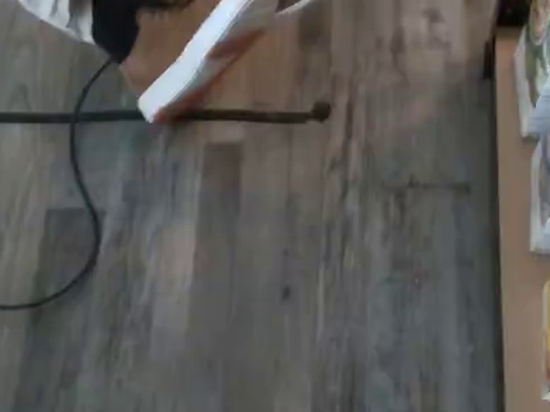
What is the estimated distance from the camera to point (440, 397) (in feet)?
3.43

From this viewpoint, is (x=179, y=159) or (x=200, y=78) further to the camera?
(x=179, y=159)

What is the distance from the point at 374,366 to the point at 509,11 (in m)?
0.51

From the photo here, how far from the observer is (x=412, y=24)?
50.72 inches

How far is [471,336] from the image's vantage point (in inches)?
42.20

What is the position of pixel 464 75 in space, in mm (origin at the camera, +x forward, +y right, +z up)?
(1239, 281, 194)

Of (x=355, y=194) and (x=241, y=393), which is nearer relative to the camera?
(x=241, y=393)

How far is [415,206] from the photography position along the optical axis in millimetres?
1158

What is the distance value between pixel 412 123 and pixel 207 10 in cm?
34.3

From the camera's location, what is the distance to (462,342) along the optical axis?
107.1 centimetres

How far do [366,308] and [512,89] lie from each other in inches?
14.00

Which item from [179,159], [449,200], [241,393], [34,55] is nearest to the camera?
[241,393]

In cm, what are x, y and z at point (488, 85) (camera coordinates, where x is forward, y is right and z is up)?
(122.0, 31.2, 17.7)

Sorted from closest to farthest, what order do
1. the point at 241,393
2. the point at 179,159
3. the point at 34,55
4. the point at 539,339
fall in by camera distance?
the point at 539,339
the point at 241,393
the point at 179,159
the point at 34,55

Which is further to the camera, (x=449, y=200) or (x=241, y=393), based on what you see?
(x=449, y=200)

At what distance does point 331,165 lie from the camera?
3.943ft

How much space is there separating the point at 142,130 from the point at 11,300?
298 millimetres

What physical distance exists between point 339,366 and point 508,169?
13.20 inches

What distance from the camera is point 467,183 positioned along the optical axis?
1.16 metres

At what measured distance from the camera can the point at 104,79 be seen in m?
1.31

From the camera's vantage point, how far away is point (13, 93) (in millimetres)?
1316

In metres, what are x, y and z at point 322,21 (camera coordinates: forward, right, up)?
(1.310, 0.074, 0.284)

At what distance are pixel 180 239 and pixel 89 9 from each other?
0.32 metres
